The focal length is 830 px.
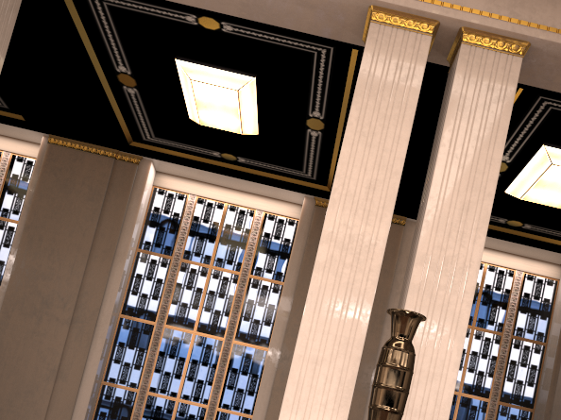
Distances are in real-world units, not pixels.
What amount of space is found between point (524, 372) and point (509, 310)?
124cm

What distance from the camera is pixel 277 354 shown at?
15.3 m

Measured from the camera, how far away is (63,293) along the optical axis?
1556 centimetres

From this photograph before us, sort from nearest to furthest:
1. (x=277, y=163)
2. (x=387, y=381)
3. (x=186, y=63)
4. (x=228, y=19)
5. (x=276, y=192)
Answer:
(x=387, y=381) < (x=228, y=19) < (x=186, y=63) < (x=277, y=163) < (x=276, y=192)

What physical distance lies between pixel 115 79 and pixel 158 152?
8.78 feet

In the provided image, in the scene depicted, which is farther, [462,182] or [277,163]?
[277,163]

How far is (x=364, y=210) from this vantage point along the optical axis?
29.7ft

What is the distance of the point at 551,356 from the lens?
50.9 ft

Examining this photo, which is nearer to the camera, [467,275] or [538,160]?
[467,275]

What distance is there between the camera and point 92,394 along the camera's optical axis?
15.2 metres

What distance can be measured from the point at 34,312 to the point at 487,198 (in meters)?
9.49

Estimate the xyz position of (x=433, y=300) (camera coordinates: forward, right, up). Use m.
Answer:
(8.76, 1.63, -0.95)

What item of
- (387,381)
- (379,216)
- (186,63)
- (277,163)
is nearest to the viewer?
(387,381)

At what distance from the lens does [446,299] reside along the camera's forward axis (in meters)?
8.77

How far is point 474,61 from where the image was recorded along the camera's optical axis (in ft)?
31.4

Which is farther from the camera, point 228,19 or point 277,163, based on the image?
point 277,163

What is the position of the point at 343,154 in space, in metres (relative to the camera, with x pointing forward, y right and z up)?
(9.25, 0.68, 0.59)

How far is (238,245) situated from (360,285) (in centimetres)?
791

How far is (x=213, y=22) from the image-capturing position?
11.3 m

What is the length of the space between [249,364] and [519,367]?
5.27 metres

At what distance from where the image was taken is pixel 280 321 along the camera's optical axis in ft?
50.9

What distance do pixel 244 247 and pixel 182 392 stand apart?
3.08 meters

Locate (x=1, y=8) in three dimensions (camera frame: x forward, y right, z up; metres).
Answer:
(10.01, -3.12, 2.20)
